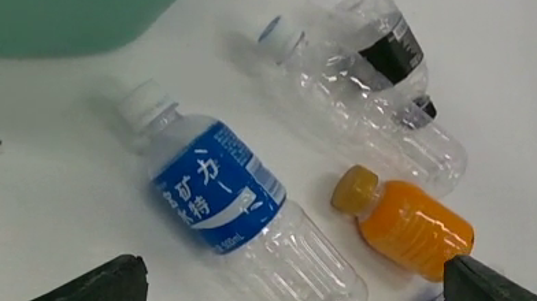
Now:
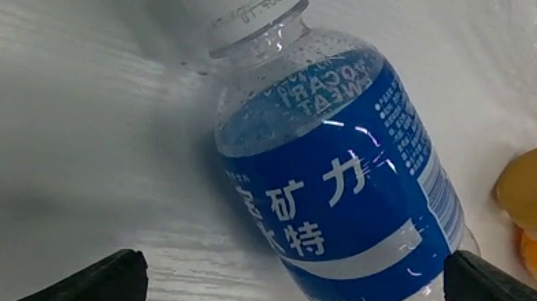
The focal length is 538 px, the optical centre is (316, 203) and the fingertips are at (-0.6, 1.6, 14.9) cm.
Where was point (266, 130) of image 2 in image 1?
[168, 158]
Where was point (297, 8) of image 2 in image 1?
[173, 106]
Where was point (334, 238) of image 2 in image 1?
[212, 201]
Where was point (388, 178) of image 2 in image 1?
[229, 167]
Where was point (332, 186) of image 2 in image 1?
[203, 175]
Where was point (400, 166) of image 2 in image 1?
[234, 161]
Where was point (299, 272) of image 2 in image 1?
[202, 231]
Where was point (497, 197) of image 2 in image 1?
[335, 205]
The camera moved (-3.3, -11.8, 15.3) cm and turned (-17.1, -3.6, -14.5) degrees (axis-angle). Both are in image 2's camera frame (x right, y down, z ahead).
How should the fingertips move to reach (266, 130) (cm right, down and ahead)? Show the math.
In image 1: (168, 158)
Lens distortion: small
Corrected for the turn = (168, 158) rotated by (17.1, 3.6, 14.5) degrees = (231, -45)
Shift in y = -45 − 130 = -175 px
Pixels from centre = -45 − 203 = -248 px
Depth = (focal length × move down − pixels from centre × move ahead) / shift = (538 × (-11.8) − (-248) × 15.3) / (-175) = (-6348.4 − (-3794.4)) / (-175) = -2554 / (-175) = 14.6 cm
Right of the camera = (x − centre x) × depth / focal length = (266 − 316) × 14.6 / 538 = -1.4 cm
Down from the camera = (y − centre y) × depth / focal length = (130 − 203) × 14.6 / 538 = -2.0 cm
Offset = (right, down, depth) − fingertips = (-1.4, -2.0, 14.6) − (-0.6, 1.6, 14.9) = (-0.8, -3.6, -0.3) cm
Between the fingers? no
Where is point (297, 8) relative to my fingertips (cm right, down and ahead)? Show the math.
In image 1: (173, 106)
Lens distortion: small
Corrected for the turn = (173, 106) rotated by (17.1, 3.6, 14.5) degrees = (247, -104)
Shift in y = -104 − 8 = -112 px
Pixels from centre = -104 − 203 = -307 px
Depth = (focal length × move down − pixels from centre × move ahead) / shift = (538 × (-11.8) − (-307) × 15.3) / (-112) = (-6348.4 − (-4697.1)) / (-112) = -1651.3 / (-112) = 14.7 cm
Right of the camera = (x − centre x) × depth / focal length = (297 − 316) × 14.7 / 538 = -0.5 cm
Down from the camera = (y − centre y) × depth / focal length = (8 − 203) × 14.7 / 538 = -5.3 cm
Offset = (right, down, depth) − fingertips = (-0.5, -5.3, 14.7) − (-0.6, 1.6, 14.9) = (0.1, -6.9, -0.2) cm
Between the fingers? no
